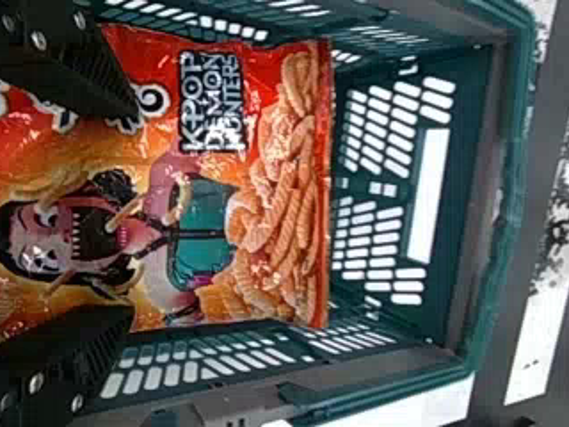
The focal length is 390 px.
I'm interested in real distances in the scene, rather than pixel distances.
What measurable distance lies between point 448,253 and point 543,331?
2462 millimetres

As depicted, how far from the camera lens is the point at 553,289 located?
215.9 cm

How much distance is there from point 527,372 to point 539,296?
45.7 cm

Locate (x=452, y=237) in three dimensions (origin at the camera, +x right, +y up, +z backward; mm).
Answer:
(102, -15, -236)

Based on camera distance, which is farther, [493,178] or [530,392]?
[530,392]

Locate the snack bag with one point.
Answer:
(278, 205)

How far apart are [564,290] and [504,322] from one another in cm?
54.8

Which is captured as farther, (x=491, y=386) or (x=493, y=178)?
(x=491, y=386)

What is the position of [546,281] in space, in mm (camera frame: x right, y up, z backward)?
(1414, -370, -2111)

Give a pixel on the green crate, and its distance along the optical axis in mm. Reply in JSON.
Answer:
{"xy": [473, 267], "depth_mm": 225}

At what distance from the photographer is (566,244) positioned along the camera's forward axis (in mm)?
2143

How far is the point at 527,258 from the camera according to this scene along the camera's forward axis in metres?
1.98

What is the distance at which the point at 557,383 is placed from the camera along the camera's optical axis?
239.2 cm

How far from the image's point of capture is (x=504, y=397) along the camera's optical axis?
211.4 cm

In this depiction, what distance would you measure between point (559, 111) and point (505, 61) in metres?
2.09

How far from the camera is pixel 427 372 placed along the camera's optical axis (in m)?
0.21

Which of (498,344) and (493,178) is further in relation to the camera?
(498,344)

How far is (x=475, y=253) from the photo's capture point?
0.22 meters

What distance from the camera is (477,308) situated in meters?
0.22
